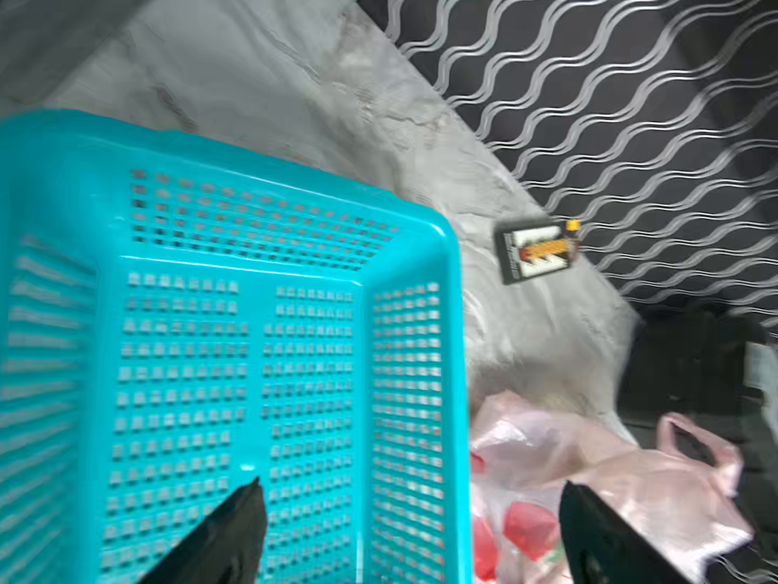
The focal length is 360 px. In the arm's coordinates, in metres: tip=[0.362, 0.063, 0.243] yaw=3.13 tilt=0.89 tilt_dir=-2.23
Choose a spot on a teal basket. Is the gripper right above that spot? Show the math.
Teal basket: at (202, 325)
Spot straight below the gripper: (237, 425)
Offset right in the picture ≈ -0.031 m
Offset up in the picture ≈ 0.069 m
Picture right, in the arm's axes = (cos(yaw), sin(yaw)) = (cos(3.13), sin(3.13)) = (-1.000, 0.012)
Picture up, in the arm's axes = (-sin(yaw), cos(yaw)) = (-0.012, -1.000)
Move = offset right × picture right + offset up × picture up = -0.031 × (-1.000, 0.012) + 0.069 × (-0.012, -1.000) = (0.030, -0.069) m
Goal = tip + move = (0.362, 0.063) + (0.030, -0.069) = (0.392, -0.006) m
Distance to move = √(0.030² + (-0.069)²) = 0.075 m
Lined up (within 0.02 m)? 0.075 ≥ 0.02, so no
